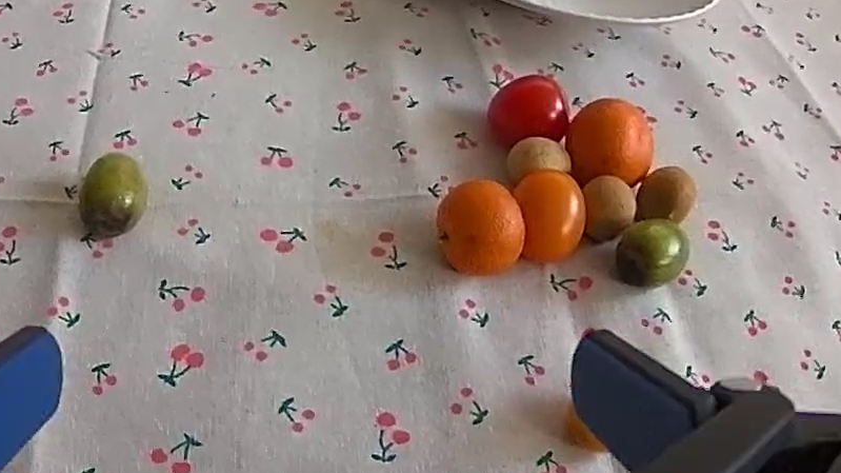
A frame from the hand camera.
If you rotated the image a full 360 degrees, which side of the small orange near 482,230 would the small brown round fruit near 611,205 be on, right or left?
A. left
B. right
B. right
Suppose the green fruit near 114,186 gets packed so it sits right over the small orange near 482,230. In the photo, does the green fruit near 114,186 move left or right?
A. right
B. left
A. right
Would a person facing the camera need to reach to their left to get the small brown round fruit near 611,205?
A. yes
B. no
A. yes
